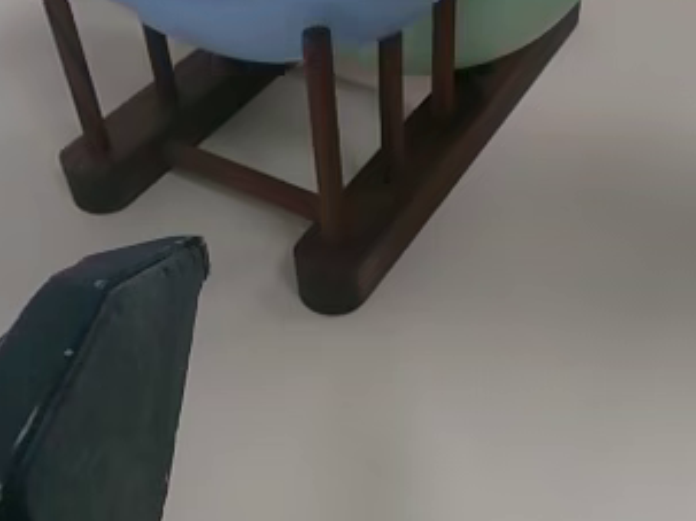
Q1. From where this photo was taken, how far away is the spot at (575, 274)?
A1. The depth is 28.5 cm.

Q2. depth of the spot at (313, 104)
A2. Roughly 23.8 cm from the viewpoint.

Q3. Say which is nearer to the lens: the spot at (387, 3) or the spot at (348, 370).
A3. The spot at (387, 3).

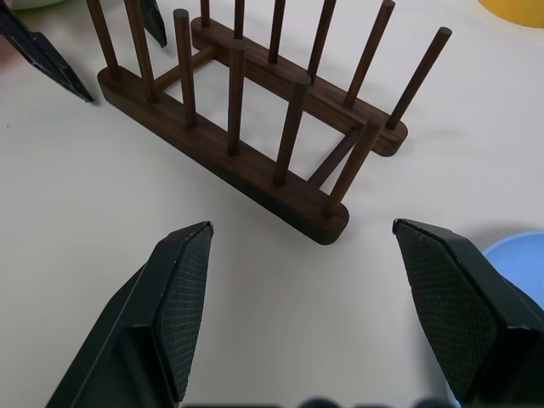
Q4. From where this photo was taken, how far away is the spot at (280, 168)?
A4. The depth is 19.6 cm.

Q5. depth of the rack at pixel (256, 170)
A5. Roughly 21.4 cm from the viewpoint.

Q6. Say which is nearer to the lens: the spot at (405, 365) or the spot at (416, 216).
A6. The spot at (405, 365).

